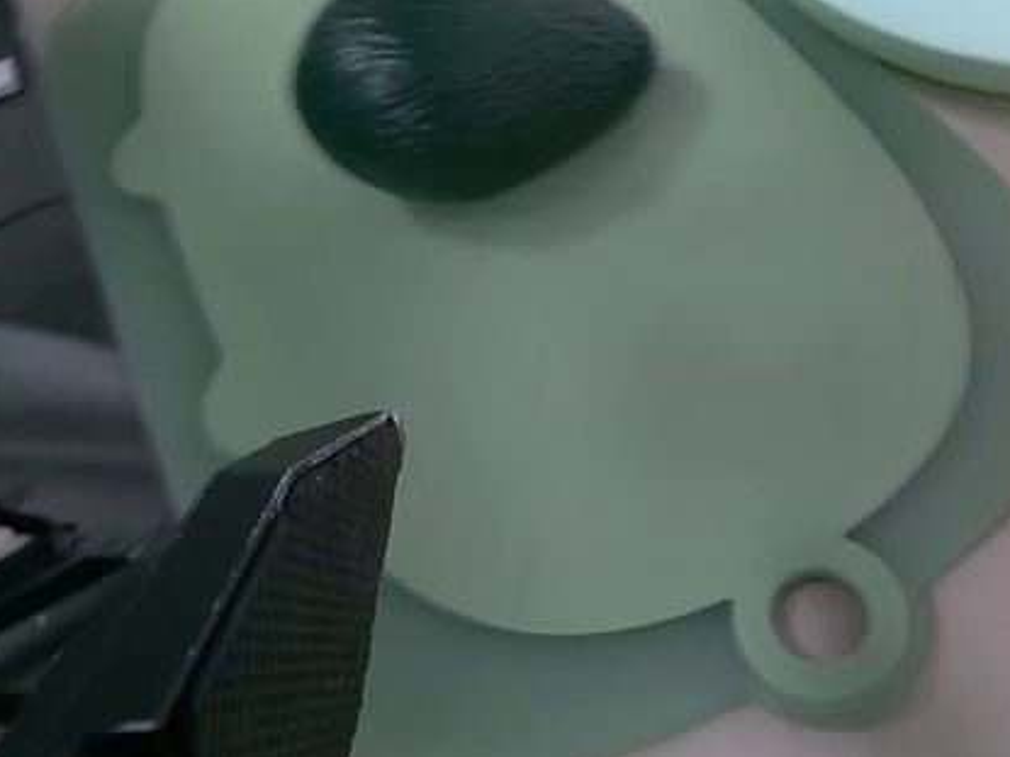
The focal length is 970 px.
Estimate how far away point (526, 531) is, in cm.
19.8
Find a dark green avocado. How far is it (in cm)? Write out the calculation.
Position in the image: (456, 76)
Edges: (295, 80), (648, 80)
Apparent span = 648 - 295 = 353 px
Physical span ~ 8.5 cm
Distance from the camera = focal length * physical span / apparent span = 970 * 8.5 / 353 = 23.4 cm
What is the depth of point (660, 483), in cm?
20.1
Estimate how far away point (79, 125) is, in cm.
27.8
